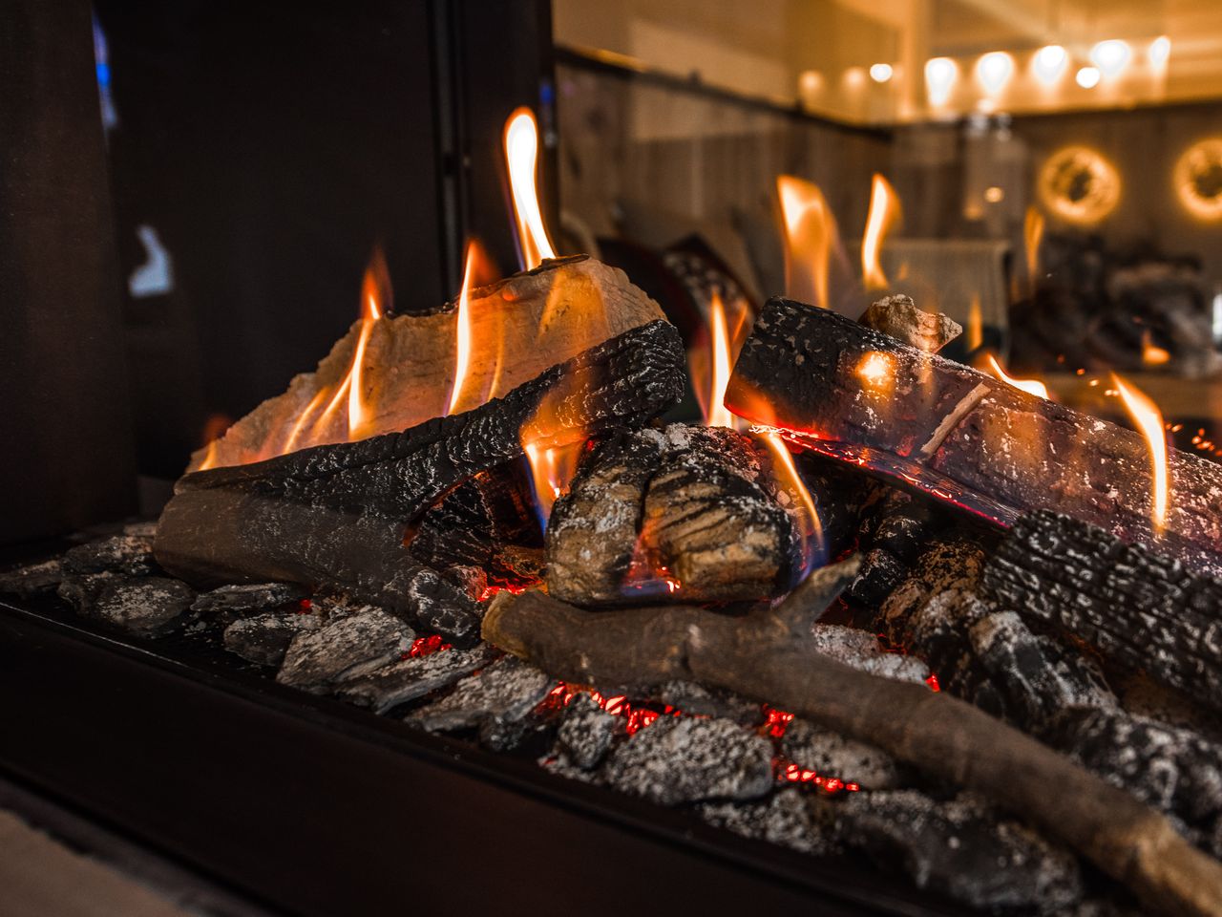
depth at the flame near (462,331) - 787 mm
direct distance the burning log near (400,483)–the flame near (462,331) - 98 mm
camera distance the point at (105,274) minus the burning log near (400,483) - 180 mm
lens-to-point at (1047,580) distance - 619 mm
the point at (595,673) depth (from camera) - 632 mm
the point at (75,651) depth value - 687 mm
